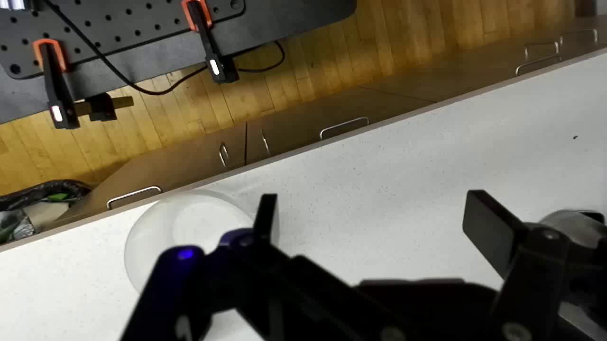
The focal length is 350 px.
**Question:** Along the optical axis, what's the offset from the surface at (30, 110) to the surface at (580, 15)? No need to be exact. Say it as you would aloud.
**Answer:** Ninety-seven centimetres.

**Question:** Checking: how far is the surface at (30, 110) from the surface at (208, 161)? No need to be exact. Say it as you would aloud.
**Answer:** Forty-three centimetres.

**Question:** Which is at a greater distance from the camera, the surface at (34, 80) or the surface at (158, 144)?
**Answer:** The surface at (158, 144).

**Question:** Distance of the surface at (208, 161) from the lens? No need to be exact. Say it as you would aloud.
**Answer:** Eighty-six centimetres.

